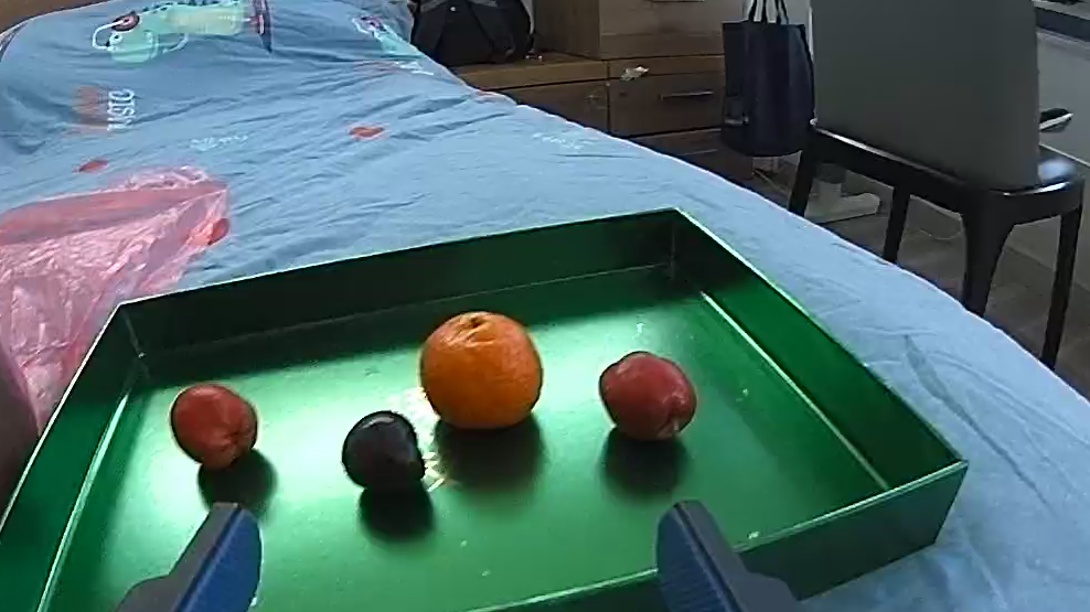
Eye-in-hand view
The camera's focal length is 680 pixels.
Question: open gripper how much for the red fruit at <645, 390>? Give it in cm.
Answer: About 2.9 centimeters.

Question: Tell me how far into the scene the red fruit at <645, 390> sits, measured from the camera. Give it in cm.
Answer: About 22.1 centimeters.

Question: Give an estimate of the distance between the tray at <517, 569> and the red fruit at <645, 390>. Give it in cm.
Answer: About 7.3 centimeters.

